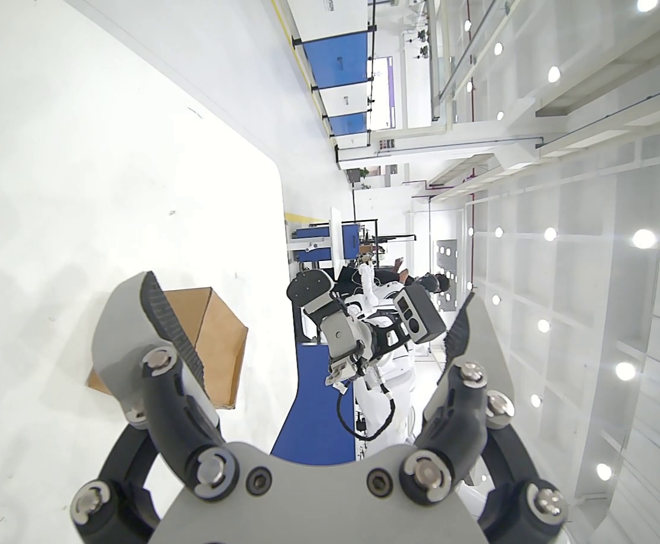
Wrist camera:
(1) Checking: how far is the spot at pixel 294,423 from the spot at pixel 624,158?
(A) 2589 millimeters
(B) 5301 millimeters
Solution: (B) 5301 millimeters
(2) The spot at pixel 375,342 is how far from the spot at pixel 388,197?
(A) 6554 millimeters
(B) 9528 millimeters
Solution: (A) 6554 millimeters
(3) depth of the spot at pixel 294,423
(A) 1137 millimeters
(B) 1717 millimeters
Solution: (A) 1137 millimeters
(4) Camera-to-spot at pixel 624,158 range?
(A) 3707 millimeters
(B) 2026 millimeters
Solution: (A) 3707 millimeters
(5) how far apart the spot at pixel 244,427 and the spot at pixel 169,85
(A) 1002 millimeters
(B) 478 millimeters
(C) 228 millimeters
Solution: (B) 478 millimeters
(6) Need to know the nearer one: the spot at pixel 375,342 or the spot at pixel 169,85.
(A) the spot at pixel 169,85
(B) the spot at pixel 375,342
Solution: (A) the spot at pixel 169,85
